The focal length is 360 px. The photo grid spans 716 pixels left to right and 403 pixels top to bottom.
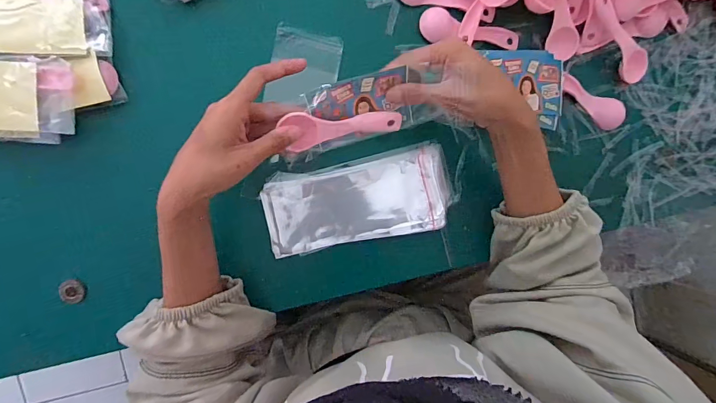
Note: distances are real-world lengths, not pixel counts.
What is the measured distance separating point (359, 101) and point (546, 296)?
260 mm

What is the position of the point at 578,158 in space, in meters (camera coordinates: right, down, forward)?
(0.254, -0.050, 0.418)

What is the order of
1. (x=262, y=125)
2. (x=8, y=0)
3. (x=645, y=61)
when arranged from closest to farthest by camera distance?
(x=262, y=125) < (x=8, y=0) < (x=645, y=61)

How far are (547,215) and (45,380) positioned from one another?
1.564 m

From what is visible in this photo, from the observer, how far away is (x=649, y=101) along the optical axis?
426 millimetres

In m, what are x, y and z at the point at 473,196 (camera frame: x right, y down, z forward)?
(0.129, -0.005, 0.405)

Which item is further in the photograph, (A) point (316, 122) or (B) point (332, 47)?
(B) point (332, 47)

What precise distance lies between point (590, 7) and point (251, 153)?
1.269ft

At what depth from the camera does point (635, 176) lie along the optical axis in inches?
16.79

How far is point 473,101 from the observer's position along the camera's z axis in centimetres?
30.5

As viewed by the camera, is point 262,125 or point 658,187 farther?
point 658,187

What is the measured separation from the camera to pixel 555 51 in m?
0.404

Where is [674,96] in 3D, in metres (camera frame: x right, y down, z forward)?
(0.375, -0.124, 0.428)

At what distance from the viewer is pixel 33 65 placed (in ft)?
1.052

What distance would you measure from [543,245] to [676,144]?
0.777 ft

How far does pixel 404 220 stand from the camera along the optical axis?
395mm

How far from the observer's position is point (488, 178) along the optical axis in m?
0.406

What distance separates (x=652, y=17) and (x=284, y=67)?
0.428 meters

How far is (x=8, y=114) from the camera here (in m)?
0.319

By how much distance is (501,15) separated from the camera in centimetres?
40.5

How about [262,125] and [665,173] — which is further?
[665,173]

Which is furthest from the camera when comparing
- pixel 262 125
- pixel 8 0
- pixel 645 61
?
pixel 645 61

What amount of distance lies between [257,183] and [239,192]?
2.1 cm
